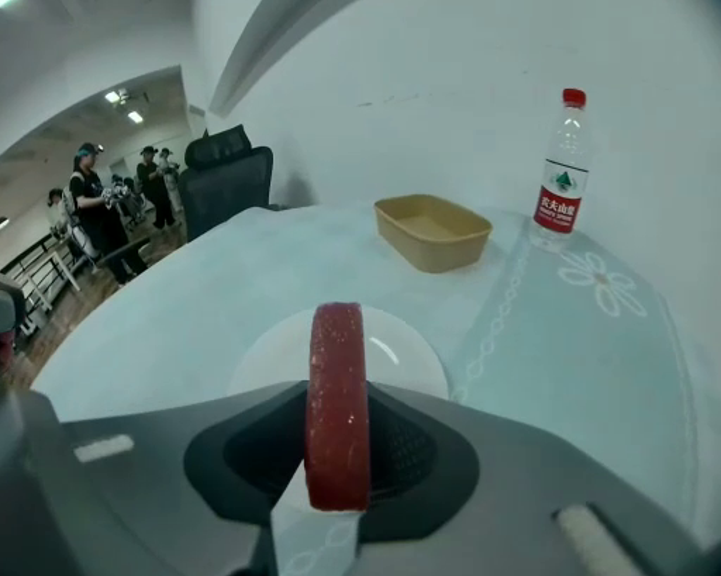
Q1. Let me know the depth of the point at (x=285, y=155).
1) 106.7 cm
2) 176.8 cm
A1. 1

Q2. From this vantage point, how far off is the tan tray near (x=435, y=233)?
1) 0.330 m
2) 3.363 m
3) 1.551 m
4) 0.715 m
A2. 1

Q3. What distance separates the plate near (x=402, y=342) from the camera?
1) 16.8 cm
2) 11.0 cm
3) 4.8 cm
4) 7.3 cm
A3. 1

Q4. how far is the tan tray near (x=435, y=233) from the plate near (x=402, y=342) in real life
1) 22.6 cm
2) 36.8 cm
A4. 1

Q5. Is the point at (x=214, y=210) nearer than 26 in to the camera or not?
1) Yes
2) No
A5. 2

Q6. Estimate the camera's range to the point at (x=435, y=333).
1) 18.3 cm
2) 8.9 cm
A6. 1

